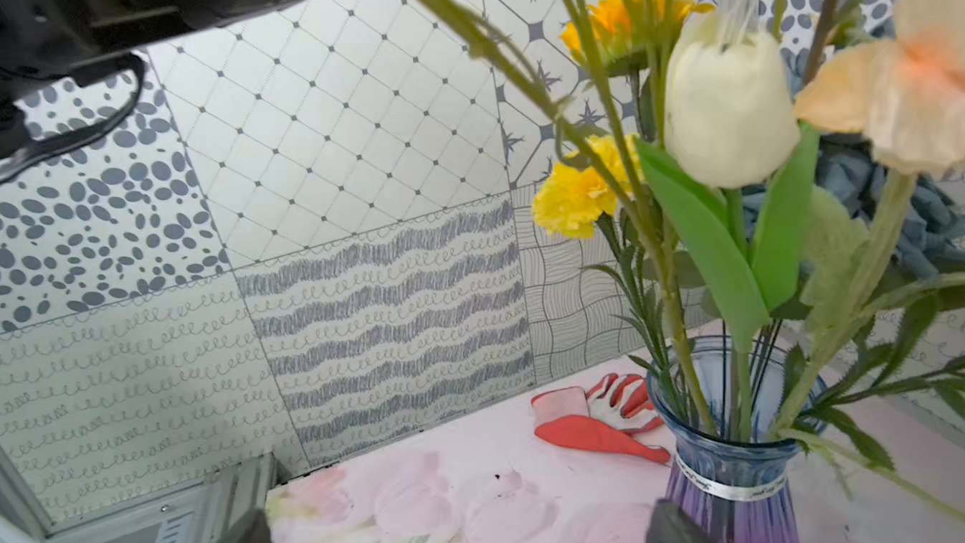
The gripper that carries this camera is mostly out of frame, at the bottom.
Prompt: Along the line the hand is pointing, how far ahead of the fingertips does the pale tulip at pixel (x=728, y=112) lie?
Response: 8.9 centimetres.

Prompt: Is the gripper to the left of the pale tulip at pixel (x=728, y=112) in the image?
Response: Yes.

